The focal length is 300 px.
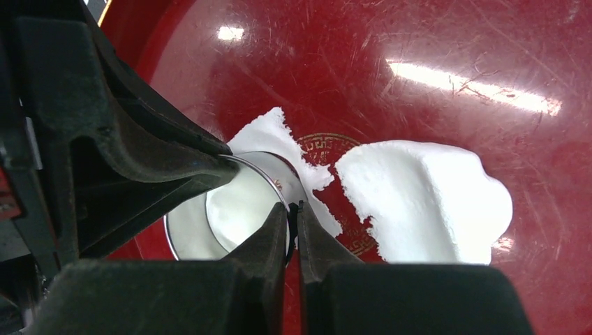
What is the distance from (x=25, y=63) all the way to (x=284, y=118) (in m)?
0.119

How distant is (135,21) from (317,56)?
10.4 centimetres

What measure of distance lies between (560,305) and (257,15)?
20.0 cm

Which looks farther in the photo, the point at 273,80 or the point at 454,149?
the point at 273,80

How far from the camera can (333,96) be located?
0.152 metres

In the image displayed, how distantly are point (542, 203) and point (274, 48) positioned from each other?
0.144 metres

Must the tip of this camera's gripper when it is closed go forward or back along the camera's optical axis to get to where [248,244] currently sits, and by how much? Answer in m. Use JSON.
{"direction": "back", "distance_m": 0.058}

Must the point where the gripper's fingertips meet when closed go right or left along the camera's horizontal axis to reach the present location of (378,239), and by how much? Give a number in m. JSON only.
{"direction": "right", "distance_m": 0.050}

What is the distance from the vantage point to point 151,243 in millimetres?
205

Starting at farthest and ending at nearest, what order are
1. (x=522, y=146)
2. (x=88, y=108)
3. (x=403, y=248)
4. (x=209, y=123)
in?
(x=209, y=123) → (x=403, y=248) → (x=522, y=146) → (x=88, y=108)

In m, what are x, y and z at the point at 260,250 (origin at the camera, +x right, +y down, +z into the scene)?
(-0.010, 0.023, 0.086)

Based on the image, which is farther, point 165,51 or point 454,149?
point 165,51

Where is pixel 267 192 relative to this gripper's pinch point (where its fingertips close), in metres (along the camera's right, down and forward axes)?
(-0.008, -0.005, 0.016)

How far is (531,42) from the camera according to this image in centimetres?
12.3

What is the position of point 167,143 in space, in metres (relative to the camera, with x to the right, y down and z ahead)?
(-0.045, -0.010, 0.106)

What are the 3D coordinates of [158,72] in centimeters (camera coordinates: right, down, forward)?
(-8.3, -5.9, 18.1)

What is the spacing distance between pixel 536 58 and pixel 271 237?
12.9 cm

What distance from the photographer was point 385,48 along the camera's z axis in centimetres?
14.0

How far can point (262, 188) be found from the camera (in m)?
0.166

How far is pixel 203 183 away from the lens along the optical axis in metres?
0.145

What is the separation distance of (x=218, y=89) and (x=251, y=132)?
31 mm

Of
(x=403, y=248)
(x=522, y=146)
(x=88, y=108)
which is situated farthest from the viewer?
(x=403, y=248)

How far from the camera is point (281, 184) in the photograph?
15.7 centimetres

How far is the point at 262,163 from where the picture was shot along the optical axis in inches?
6.42

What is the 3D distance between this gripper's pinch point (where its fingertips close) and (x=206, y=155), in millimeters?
43

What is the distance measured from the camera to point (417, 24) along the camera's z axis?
0.442 ft
